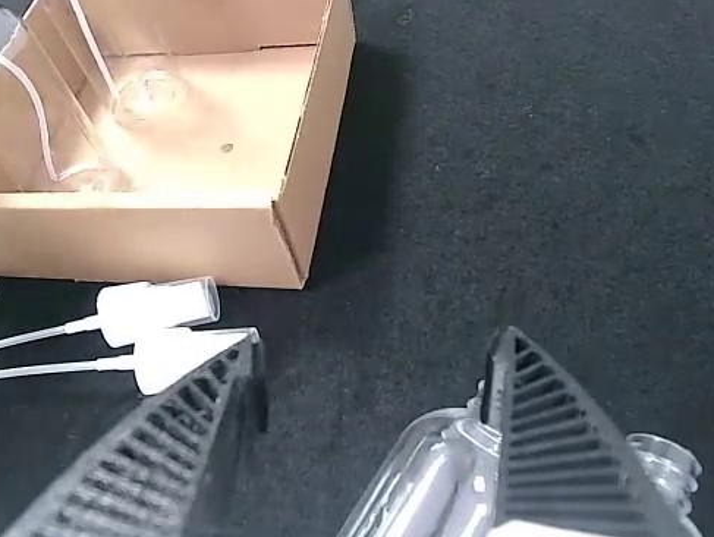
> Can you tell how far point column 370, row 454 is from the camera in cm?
24.8 centimeters
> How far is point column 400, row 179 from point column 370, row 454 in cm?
13.1 centimeters
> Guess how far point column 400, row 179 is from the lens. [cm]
31.6 centimeters
